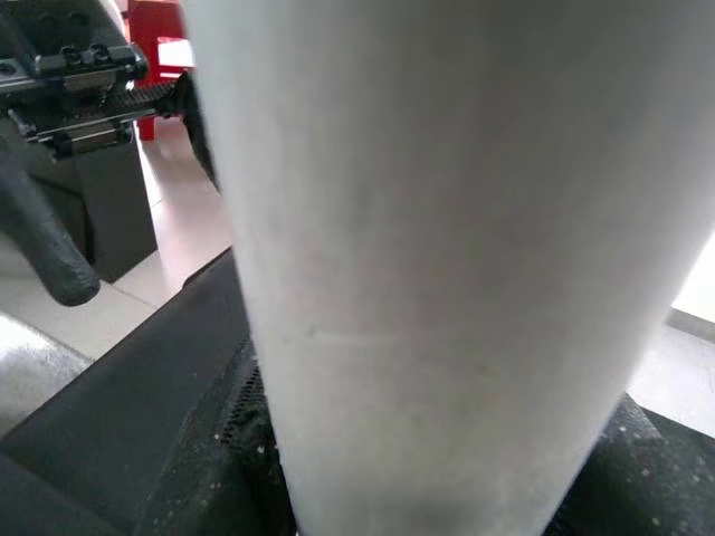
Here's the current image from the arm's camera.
### Which is closer: point [550, 92], point [11, 207]?
point [550, 92]

### Which is closer: point [31, 41], point [312, 95]?
point [312, 95]

### Which is closer: point [250, 391], point [129, 94]?
point [250, 391]

### Checking: how far is point [666, 116] from my camera right now, in cm?
4.0cm

### How far is it from point [666, 116] over to point [250, 391], in cm?
6.1cm

### how far apart point [31, 41] and point [129, 94]
(in cm)
3.5cm

